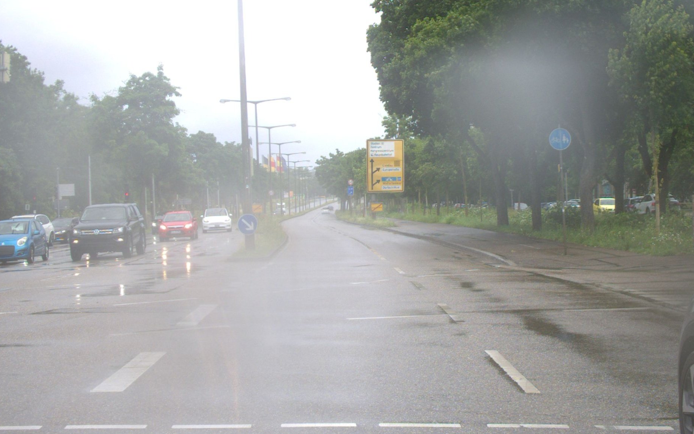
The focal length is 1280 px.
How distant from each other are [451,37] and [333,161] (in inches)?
707

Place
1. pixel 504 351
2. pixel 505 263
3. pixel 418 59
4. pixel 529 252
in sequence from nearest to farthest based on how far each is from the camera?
pixel 504 351 < pixel 505 263 < pixel 529 252 < pixel 418 59

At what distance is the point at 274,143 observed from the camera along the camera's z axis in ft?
119

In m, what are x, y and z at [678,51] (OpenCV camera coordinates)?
(8.84, -4.39, 34.07)

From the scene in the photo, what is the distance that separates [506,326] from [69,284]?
12020 mm

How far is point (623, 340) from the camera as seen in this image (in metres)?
13.4

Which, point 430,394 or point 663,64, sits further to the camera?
point 663,64

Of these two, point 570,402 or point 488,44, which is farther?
point 488,44

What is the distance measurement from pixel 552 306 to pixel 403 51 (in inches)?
1762

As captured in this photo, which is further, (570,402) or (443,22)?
(443,22)

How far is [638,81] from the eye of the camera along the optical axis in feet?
117

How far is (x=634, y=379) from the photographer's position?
10.8m

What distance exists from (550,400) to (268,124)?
2717 centimetres

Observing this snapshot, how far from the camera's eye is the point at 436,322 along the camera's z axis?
15.8 meters

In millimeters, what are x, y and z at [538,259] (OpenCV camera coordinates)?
(5063, 1113, 33836)

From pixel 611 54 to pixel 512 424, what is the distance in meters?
33.2

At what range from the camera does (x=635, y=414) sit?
9.16 metres

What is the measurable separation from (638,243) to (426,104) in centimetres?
2953

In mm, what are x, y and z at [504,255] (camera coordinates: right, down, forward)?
(4489, 1094, 36367)

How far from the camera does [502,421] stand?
8792 millimetres

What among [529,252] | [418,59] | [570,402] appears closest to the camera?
[570,402]

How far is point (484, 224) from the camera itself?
71482mm

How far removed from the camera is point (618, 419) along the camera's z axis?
8883 mm
